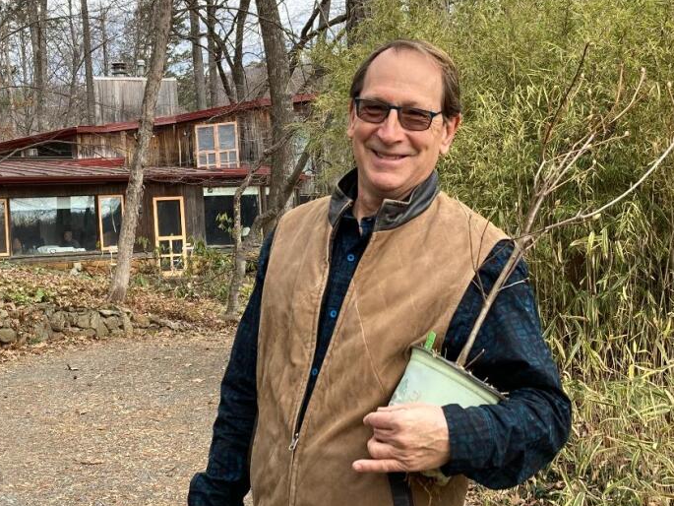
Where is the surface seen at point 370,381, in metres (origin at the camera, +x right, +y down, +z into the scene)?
(0.06, 0.22, 1.34)

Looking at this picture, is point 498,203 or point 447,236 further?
point 498,203

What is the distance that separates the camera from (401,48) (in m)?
1.43

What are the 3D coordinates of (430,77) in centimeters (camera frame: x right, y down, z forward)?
(17, -33, 143)

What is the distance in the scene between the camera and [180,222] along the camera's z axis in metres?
19.7

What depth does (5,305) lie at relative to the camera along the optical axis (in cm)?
951

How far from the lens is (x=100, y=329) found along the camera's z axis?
973 cm

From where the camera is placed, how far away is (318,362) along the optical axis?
1.42m

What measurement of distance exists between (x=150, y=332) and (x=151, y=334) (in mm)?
101

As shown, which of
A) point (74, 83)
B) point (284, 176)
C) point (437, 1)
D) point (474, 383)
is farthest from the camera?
point (74, 83)

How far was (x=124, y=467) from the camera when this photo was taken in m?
4.87

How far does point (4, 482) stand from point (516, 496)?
2980 millimetres

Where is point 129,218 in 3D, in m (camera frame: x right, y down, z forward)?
(-2.87, -0.48, 10.56)

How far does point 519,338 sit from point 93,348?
27.5 feet

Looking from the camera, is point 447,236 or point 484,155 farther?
point 484,155

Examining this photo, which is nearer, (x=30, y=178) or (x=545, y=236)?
(x=545, y=236)

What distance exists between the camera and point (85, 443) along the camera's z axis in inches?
213

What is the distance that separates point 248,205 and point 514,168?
16817 millimetres

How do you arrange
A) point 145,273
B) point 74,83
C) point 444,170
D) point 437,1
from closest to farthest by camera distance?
point 444,170, point 437,1, point 145,273, point 74,83

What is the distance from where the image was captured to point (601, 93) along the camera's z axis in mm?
3975

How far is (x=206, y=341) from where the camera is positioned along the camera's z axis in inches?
379

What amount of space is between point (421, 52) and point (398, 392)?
0.62m

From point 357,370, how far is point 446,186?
3.08m
